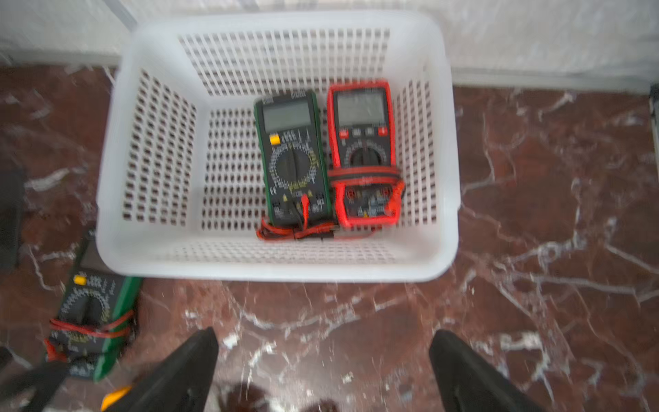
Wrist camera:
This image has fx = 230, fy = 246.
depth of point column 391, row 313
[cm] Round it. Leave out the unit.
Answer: 31
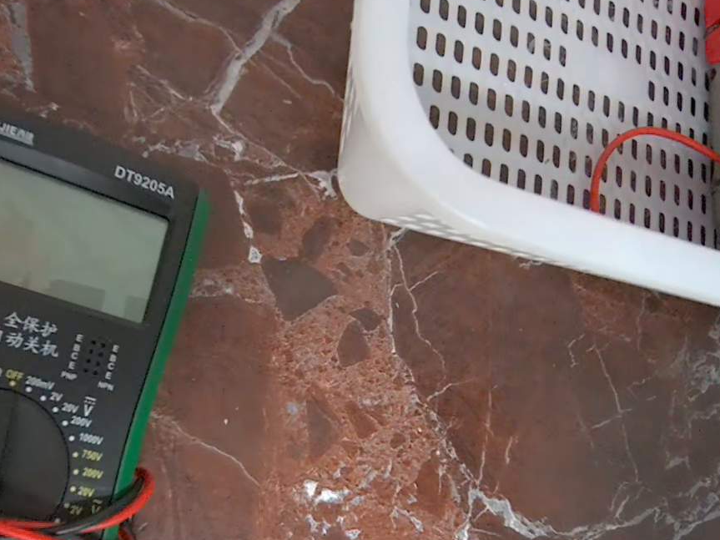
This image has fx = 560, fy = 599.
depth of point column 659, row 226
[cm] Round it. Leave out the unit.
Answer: 32
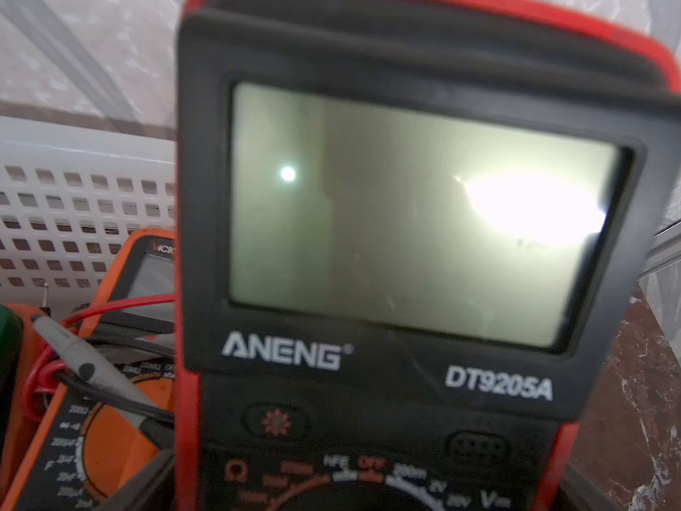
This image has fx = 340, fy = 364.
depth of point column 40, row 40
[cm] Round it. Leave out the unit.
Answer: 19
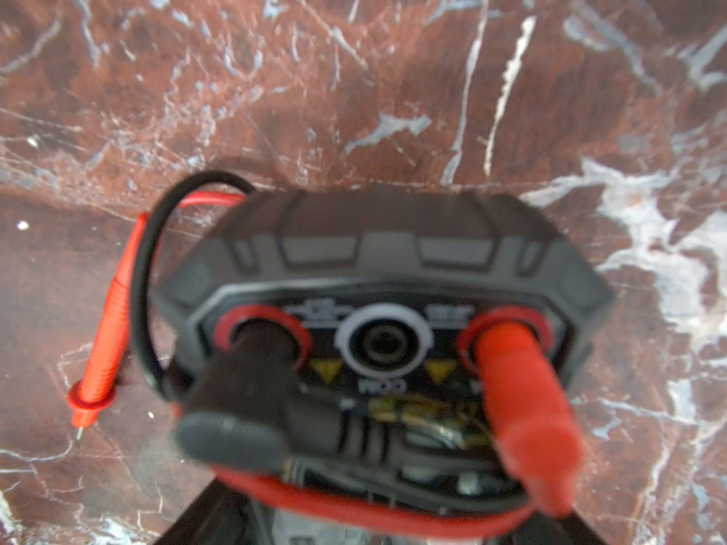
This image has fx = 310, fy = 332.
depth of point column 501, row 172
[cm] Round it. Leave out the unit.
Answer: 8
